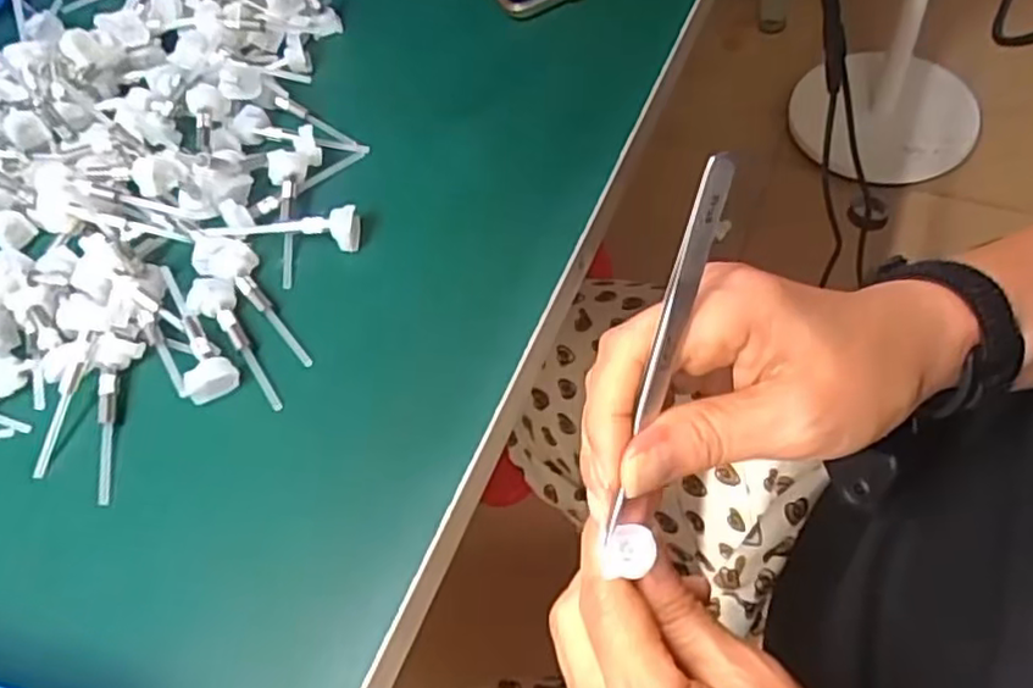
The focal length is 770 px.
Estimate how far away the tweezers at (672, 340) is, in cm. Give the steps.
Edge pixels: (719, 153), (608, 542)
Real size across the line of sight ≈ 12.3 cm
Size in the image = sqrt((719 - 608)^2 + (542 - 153)^2) = 405 px
Depth = focal length * real size / size in the image = 770 * 12.3 / 405 = 23.4 cm
